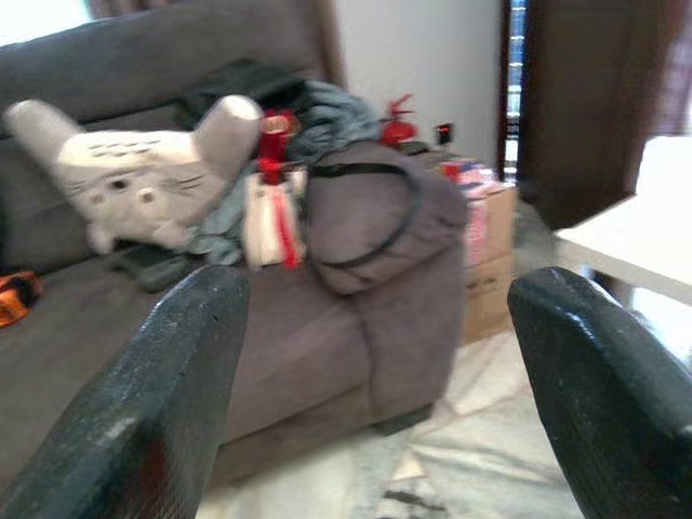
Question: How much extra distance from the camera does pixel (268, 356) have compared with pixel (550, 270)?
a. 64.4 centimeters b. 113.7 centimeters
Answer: a.

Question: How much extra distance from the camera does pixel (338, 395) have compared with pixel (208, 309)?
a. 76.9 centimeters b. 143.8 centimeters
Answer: a.

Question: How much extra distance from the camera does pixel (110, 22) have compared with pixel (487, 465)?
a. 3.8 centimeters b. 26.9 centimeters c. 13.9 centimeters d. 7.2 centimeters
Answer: c.

